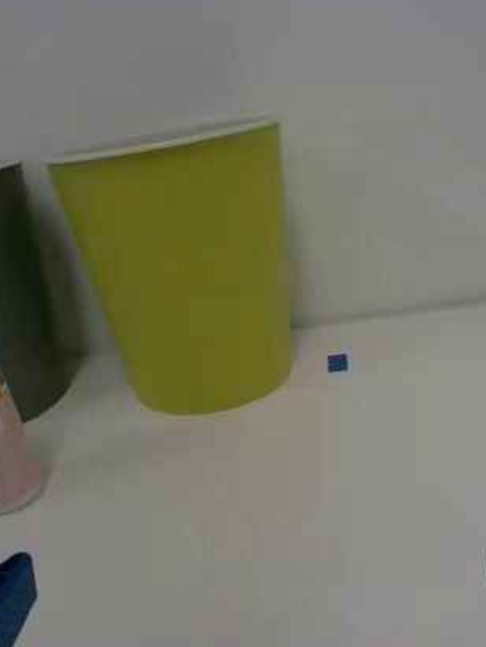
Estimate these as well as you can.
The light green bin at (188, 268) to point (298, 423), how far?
around 15.4 cm
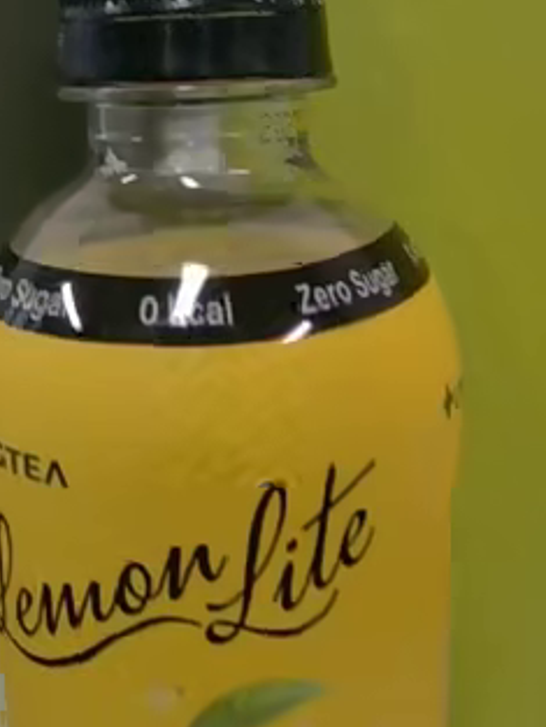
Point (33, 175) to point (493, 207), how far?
around 14.0 cm
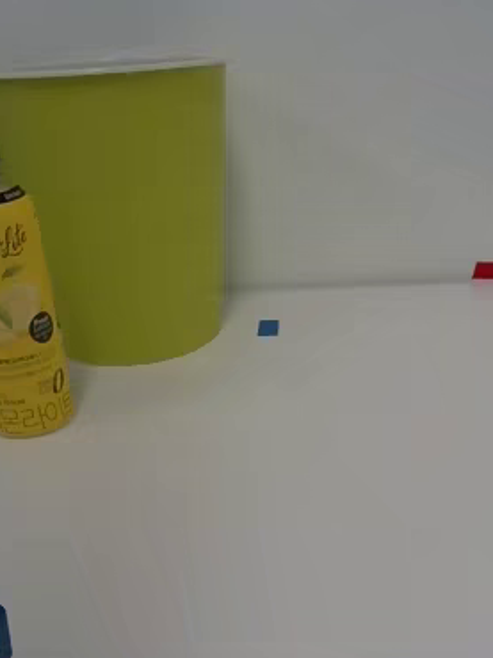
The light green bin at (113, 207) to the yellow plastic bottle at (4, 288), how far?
around 12.0 cm
